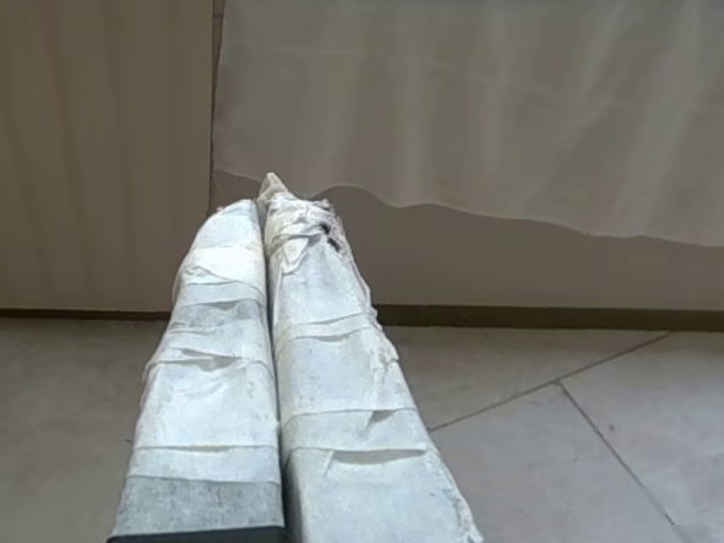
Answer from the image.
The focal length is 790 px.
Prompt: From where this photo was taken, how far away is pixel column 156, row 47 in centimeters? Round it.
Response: 58

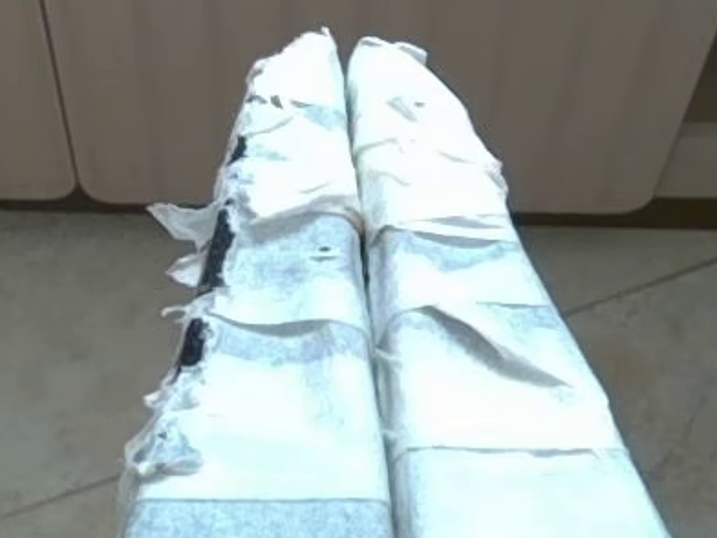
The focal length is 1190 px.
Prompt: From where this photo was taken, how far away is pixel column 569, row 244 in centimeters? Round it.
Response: 94

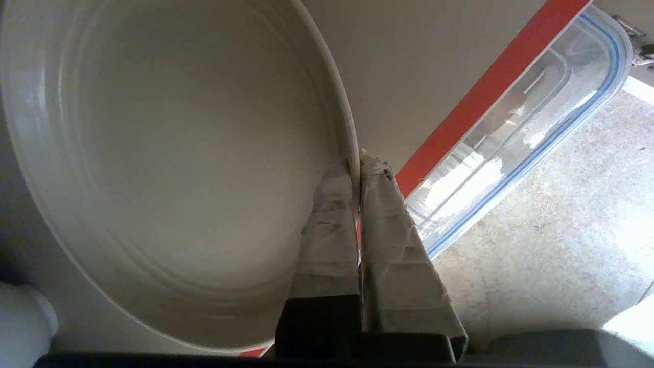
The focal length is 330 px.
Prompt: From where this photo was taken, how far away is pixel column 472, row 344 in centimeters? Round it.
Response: 69

